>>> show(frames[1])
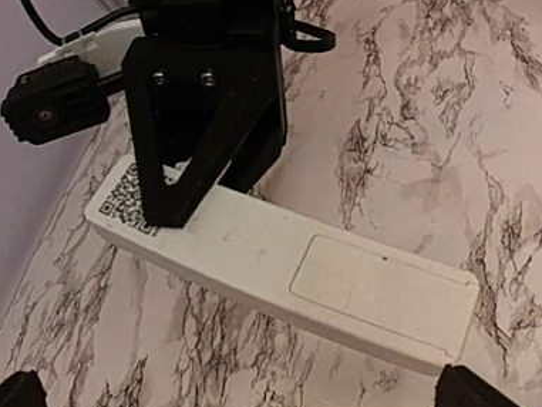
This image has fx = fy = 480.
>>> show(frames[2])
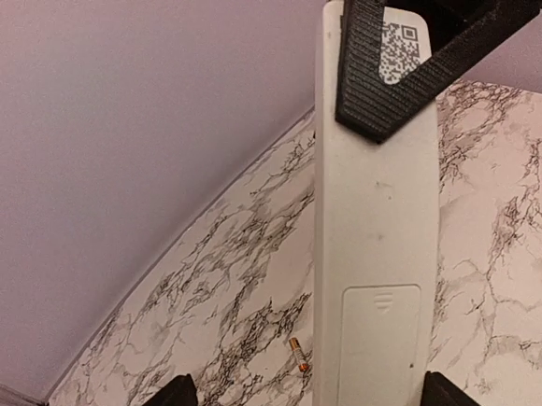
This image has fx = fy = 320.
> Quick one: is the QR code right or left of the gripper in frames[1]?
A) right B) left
B) left
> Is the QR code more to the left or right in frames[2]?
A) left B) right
B) right
